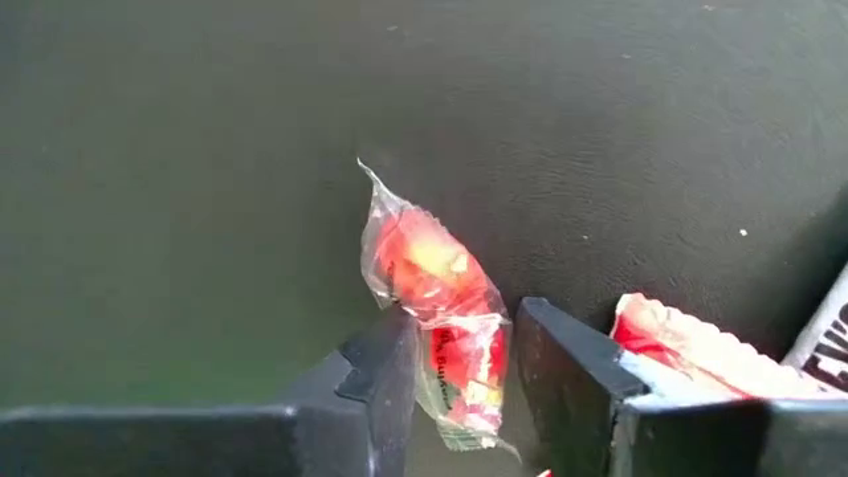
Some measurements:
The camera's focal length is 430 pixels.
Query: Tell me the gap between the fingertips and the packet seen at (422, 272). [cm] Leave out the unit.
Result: 2.4
